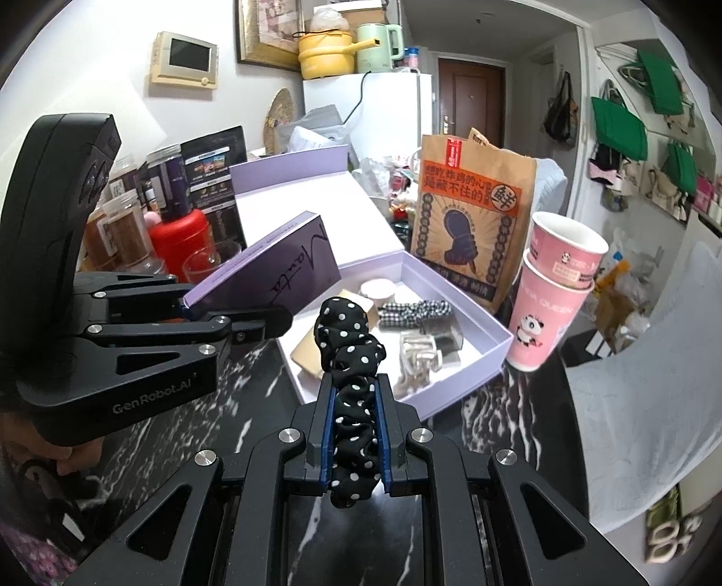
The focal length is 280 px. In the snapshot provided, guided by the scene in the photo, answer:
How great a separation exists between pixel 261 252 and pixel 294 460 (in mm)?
103

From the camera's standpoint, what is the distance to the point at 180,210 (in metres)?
0.348

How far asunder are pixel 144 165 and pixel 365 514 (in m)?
0.641

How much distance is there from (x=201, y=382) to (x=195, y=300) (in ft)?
0.157

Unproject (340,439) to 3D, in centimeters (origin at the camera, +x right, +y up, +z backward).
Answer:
(-0.6, -5.1, -9.9)

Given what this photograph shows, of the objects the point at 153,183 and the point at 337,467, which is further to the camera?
the point at 153,183

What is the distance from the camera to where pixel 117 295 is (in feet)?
0.349

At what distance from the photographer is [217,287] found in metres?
0.126

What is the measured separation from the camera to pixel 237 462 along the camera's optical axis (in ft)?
0.220

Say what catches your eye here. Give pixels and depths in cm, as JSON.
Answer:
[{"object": "black polka-dot scrunchie", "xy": [350, 356], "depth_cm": 11.8}, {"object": "checkered scrunchie", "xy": [415, 311], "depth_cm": 35.8}, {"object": "dark marble counter", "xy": [253, 397], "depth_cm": 29.3}, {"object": "gift box", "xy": [451, 397], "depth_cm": 26.5}]

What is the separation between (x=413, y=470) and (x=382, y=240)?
386mm

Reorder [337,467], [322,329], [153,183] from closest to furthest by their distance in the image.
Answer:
1. [337,467]
2. [322,329]
3. [153,183]

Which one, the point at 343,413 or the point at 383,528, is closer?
the point at 343,413

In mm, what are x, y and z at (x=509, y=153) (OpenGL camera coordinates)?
(177, 177, -248)

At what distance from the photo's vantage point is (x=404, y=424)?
0.285 ft

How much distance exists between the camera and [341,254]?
39.7 centimetres

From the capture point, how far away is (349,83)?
2.681 feet

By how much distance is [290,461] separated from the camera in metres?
0.071
